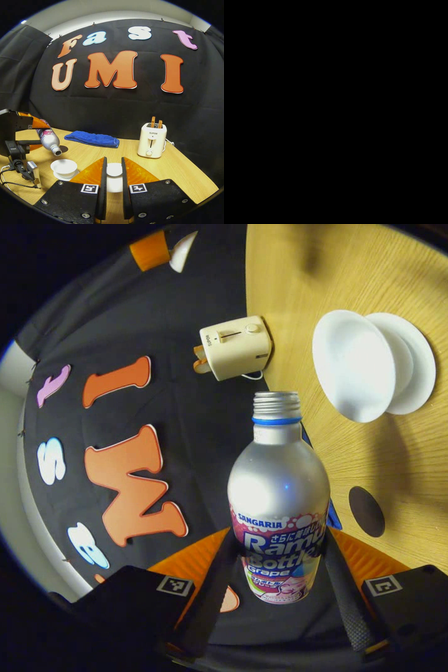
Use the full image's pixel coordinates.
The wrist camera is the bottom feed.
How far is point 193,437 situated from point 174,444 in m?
0.060

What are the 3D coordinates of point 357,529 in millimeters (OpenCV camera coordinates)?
(224, 167, 262)

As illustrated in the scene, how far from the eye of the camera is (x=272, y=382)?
0.527 meters

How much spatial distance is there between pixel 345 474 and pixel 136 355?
69.2 cm

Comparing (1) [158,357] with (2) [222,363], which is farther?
(1) [158,357]

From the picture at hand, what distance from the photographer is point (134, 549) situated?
0.531m

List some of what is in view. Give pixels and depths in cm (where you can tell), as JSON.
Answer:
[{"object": "dark round coaster", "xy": [366, 511], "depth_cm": 21.9}, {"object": "teacup", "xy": [353, 367]}, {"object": "silver water bottle", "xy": [279, 485]}]

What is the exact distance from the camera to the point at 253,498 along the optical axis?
93mm

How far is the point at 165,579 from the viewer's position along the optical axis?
0.072m

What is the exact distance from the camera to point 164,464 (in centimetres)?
55.9

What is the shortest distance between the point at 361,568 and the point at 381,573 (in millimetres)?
12

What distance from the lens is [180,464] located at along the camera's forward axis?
55.6cm

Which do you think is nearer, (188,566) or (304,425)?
(188,566)

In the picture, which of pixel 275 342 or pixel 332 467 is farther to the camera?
pixel 275 342

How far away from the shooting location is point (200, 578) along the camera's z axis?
8.1 centimetres

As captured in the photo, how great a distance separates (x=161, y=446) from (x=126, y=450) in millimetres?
127

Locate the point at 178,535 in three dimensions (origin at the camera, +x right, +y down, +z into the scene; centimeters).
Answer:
(-14.6, 27.8, 51.5)

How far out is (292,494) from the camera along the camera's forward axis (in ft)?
0.282
